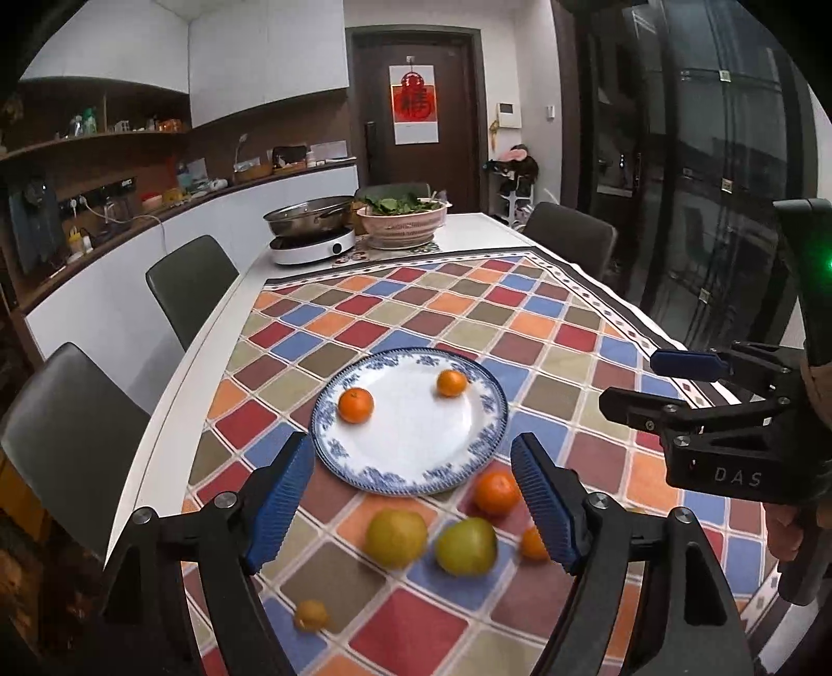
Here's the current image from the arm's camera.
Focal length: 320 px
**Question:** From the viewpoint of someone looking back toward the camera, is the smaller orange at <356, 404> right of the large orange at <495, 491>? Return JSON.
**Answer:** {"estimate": "yes"}

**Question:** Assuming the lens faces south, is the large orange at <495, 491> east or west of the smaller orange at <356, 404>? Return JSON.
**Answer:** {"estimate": "west"}

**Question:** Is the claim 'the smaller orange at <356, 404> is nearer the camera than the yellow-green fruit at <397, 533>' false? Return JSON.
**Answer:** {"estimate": "yes"}

